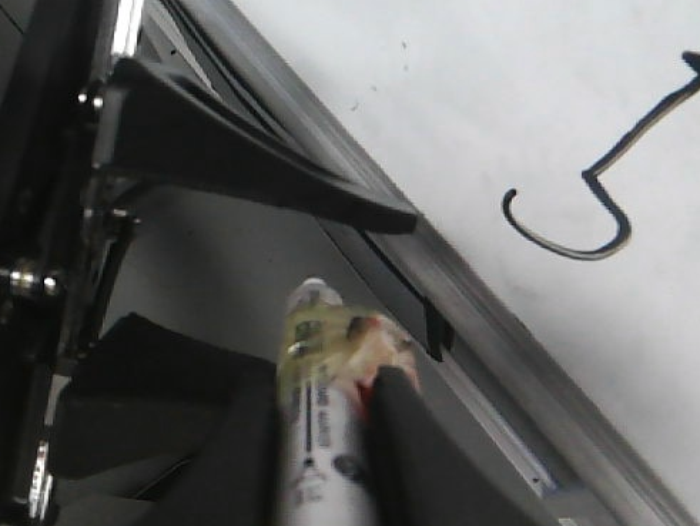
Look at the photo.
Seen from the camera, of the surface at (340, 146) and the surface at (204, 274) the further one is the surface at (204, 274).
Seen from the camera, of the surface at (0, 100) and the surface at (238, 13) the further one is the surface at (238, 13).
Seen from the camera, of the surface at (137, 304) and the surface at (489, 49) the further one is the surface at (137, 304).
